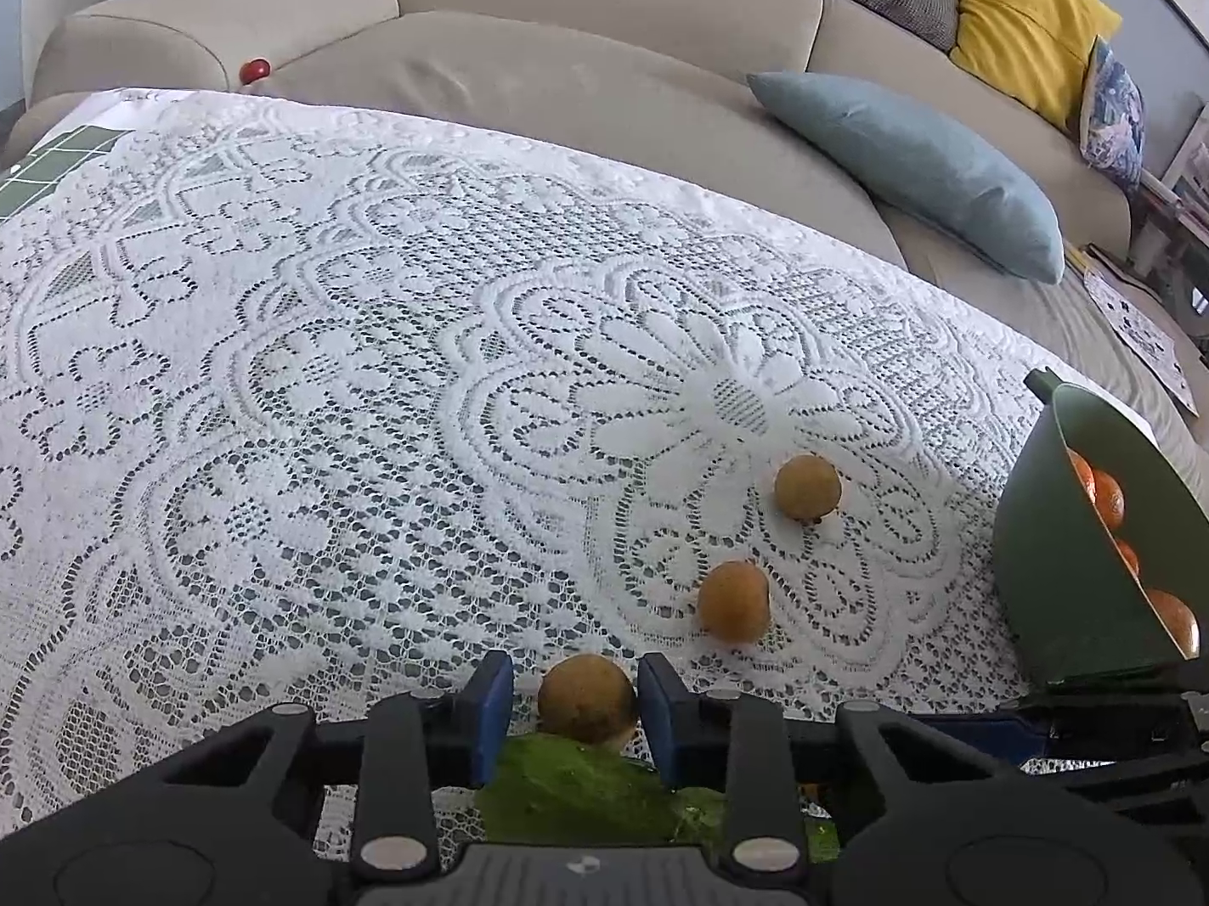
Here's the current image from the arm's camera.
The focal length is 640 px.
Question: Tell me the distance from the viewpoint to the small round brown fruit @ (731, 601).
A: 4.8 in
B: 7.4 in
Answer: B

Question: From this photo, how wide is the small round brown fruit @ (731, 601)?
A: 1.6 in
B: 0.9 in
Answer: B

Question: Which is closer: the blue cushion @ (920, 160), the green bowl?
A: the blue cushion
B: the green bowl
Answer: B

